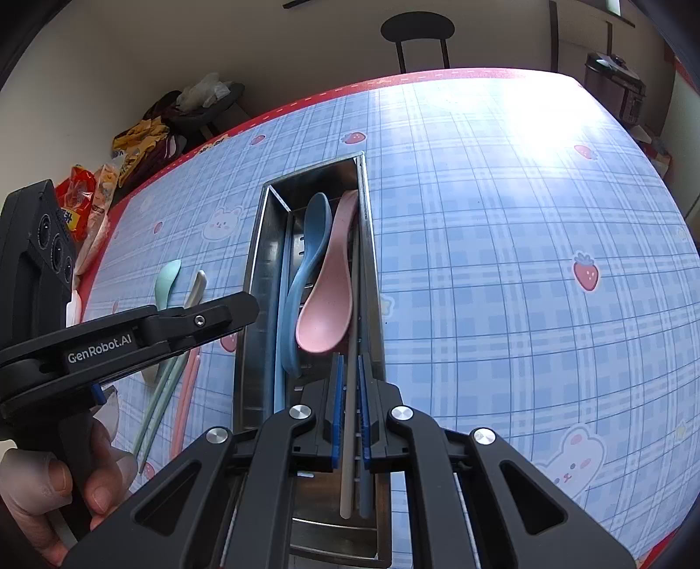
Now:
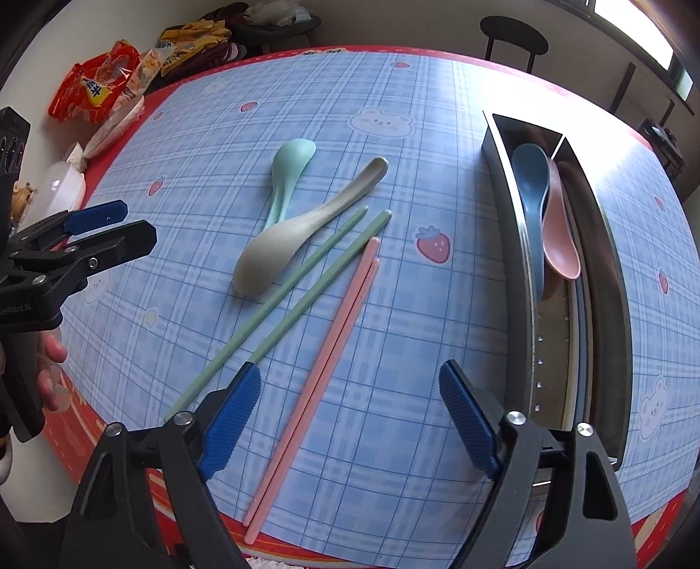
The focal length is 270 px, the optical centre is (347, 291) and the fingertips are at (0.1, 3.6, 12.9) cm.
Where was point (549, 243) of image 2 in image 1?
[315, 311]
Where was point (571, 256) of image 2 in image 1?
[340, 317]
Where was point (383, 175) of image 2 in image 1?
[204, 285]
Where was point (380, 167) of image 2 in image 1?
[200, 281]
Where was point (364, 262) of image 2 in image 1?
[189, 360]
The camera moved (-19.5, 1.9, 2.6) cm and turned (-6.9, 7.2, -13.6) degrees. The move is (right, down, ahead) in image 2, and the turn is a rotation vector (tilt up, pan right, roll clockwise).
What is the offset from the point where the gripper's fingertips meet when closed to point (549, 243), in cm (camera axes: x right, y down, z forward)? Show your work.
Match in image 1: (315, 311)
Lens distortion: too large to triangulate
Estimated depth ≈ 15.4 cm
Right of the camera ≈ 14.8 cm
Down from the camera ≈ -3.5 cm
From the fingertips = (right, down, depth) - fingertips = (14.8, -3.5, 15.4) - (0.1, 3.6, 12.9) = (14.7, -7.1, 2.5) cm
Is that point where the fingertips would close? no
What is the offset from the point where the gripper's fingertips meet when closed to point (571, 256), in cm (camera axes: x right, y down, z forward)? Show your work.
Match in image 1: (340, 317)
Lens distortion: too large to triangulate
Estimated depth ≈ 14.7 cm
Right of the camera ≈ 16.6 cm
Down from the camera ≈ -2.6 cm
From the fingertips = (right, down, depth) - fingertips = (16.6, -2.6, 14.7) - (0.1, 3.6, 12.9) = (16.5, -6.2, 1.8) cm
Is that point where the fingertips would close? no
